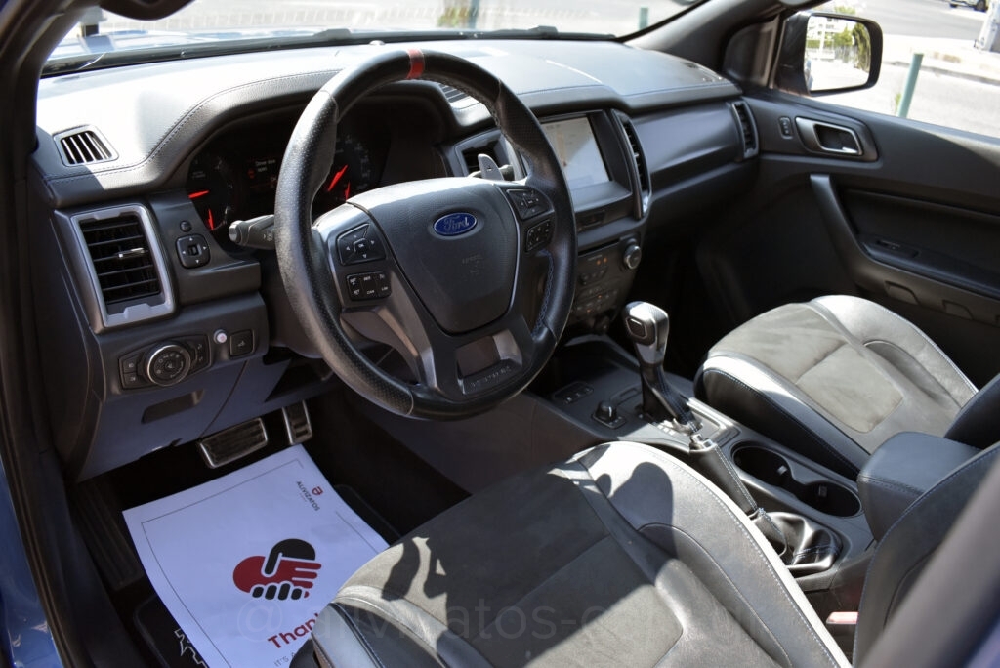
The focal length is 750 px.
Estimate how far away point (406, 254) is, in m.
0.74
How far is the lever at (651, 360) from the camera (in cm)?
110.8
